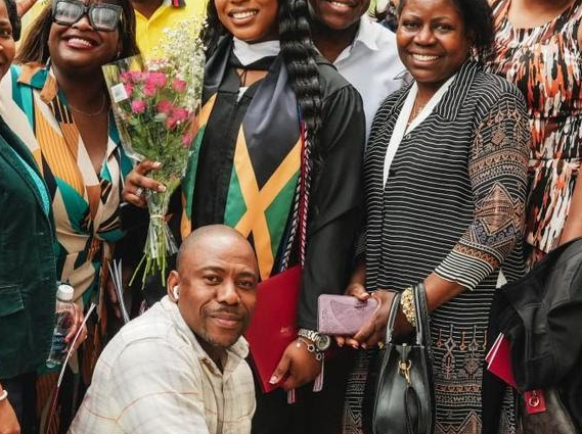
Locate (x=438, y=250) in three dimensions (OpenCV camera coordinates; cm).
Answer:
(41, 9, 387)

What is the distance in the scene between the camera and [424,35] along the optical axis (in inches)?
153

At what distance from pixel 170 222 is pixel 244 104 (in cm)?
41

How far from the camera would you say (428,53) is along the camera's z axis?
12.8 ft

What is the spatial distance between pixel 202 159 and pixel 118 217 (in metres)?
0.29

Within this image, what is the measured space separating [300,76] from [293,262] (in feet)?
1.73

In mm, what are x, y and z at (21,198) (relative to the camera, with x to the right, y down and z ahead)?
(-615, -42, 3228)

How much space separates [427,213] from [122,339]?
95 centimetres

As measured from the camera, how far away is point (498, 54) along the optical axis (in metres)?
4.06

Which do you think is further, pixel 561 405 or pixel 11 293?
pixel 561 405

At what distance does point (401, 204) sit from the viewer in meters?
3.93

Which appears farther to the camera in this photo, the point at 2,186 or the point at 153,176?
the point at 153,176

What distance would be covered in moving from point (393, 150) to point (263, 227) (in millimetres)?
434

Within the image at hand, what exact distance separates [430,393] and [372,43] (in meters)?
1.38

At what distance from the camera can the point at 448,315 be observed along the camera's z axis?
3.87m

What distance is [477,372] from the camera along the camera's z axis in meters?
3.87

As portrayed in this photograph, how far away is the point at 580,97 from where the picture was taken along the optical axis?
12.9 ft

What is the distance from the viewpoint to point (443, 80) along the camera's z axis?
396cm

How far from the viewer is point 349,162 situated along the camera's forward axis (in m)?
3.97

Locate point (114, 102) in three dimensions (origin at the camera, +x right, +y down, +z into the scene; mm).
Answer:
(-472, -305, 3773)
